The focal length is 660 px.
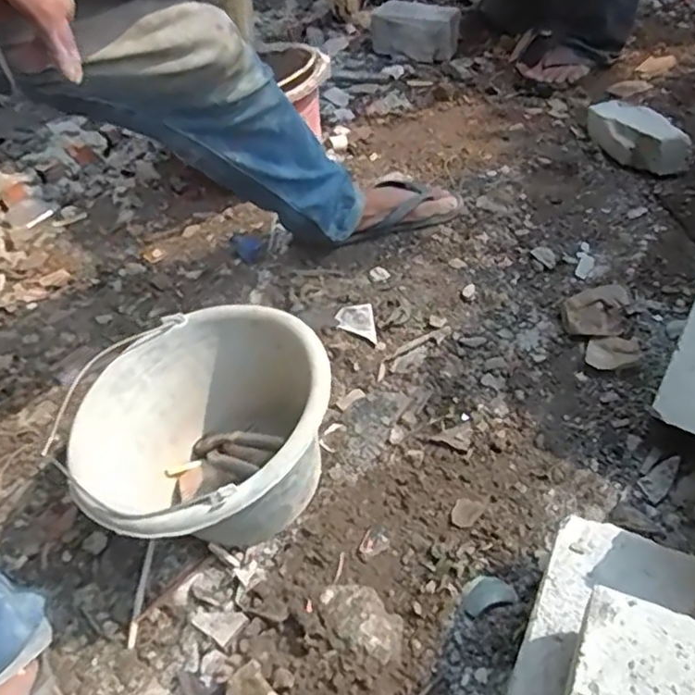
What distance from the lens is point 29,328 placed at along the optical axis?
1.047 metres

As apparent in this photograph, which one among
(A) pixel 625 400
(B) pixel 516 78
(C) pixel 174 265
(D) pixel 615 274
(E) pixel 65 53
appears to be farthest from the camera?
(B) pixel 516 78

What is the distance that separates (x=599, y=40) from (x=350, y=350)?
2.967 ft

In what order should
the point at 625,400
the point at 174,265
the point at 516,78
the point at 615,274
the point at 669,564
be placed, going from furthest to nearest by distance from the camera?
1. the point at 516,78
2. the point at 174,265
3. the point at 615,274
4. the point at 625,400
5. the point at 669,564

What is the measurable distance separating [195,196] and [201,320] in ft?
1.725

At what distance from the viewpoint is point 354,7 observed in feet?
5.478

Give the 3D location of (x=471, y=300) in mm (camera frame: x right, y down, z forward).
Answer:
(176, -68, 911)

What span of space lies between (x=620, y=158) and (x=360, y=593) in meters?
0.858

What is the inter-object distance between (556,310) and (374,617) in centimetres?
46.1

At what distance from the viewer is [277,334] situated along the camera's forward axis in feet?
2.382

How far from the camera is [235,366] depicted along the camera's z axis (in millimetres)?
780

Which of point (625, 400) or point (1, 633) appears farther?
point (625, 400)

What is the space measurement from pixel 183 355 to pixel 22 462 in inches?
10.93

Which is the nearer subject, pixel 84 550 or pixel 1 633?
pixel 1 633

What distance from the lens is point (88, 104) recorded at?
0.622m

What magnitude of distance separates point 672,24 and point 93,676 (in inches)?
68.28

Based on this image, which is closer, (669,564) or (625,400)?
(669,564)

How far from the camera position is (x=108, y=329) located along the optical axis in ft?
3.366

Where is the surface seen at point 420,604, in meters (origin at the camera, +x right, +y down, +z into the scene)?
(0.075, 0.250, 0.672)

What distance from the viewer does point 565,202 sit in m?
1.045

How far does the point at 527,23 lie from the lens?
139.2cm

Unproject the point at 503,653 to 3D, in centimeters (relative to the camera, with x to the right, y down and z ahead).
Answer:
(14.8, 28.2, 62.8)

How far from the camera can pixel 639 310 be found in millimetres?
844
